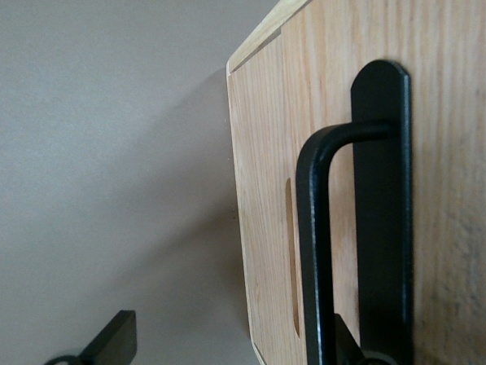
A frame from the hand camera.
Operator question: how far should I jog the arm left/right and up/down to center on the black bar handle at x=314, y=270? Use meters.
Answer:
right 0.033 metres; up 0.038 metres
